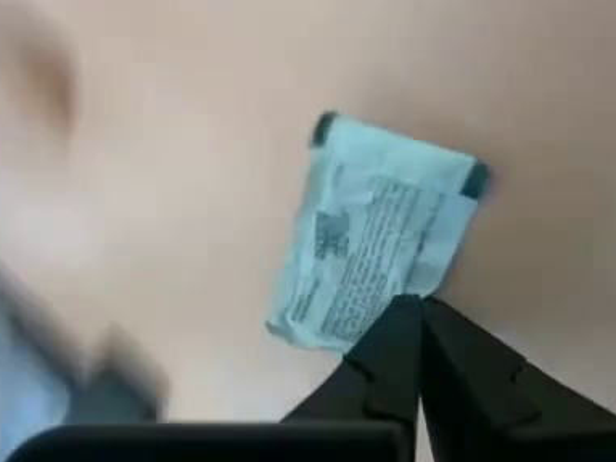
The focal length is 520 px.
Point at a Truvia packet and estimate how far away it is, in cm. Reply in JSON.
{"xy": [396, 189], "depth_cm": 10.3}
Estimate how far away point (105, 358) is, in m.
0.164
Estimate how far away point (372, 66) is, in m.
0.096
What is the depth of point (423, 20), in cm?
9.0
